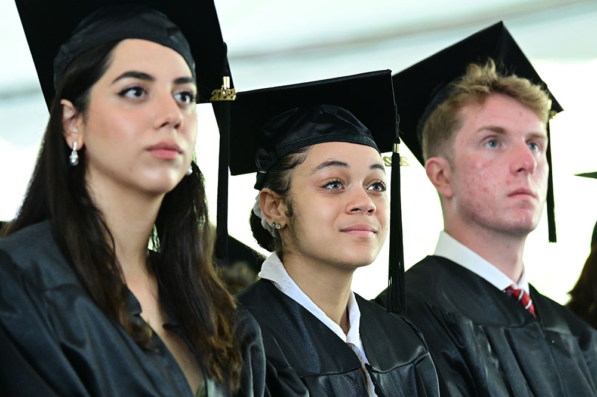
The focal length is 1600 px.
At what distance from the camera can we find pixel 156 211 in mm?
3791

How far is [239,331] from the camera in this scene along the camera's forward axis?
401 centimetres

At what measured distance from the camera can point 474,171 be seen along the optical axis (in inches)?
229

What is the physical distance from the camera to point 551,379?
5.45 meters

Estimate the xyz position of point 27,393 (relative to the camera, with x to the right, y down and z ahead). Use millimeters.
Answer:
(-513, 369, 3029)

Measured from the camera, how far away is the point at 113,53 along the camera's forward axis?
3.66m

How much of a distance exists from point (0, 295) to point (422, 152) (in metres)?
3.49

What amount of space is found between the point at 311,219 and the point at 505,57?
2100 millimetres

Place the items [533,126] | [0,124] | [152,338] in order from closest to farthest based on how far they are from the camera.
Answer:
[152,338]
[533,126]
[0,124]

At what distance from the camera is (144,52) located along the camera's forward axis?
3707 mm

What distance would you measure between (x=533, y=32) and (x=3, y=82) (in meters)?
3.11

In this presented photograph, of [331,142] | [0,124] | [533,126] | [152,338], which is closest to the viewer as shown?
[152,338]

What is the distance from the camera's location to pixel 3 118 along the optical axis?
8.84 metres

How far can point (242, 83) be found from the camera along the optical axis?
9.41 m

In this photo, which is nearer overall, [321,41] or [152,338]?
[152,338]

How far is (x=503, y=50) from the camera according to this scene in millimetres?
6469

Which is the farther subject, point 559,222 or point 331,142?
point 559,222

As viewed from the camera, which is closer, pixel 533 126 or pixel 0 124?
pixel 533 126

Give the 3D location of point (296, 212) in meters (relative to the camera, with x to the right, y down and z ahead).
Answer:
(-0.01, 0.04, 4.79)

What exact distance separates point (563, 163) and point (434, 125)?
3205mm

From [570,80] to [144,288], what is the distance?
5867 millimetres

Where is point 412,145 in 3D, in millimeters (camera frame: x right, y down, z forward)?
(469, -217, 6574)

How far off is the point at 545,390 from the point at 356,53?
15.0ft
